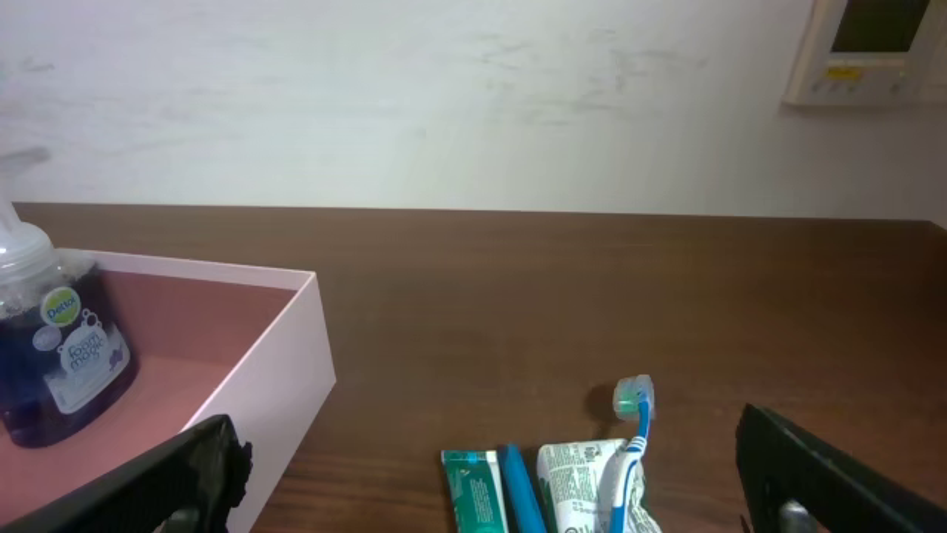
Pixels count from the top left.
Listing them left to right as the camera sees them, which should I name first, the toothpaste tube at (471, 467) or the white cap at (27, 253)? The white cap
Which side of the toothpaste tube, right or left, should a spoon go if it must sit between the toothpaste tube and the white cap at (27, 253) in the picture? Left
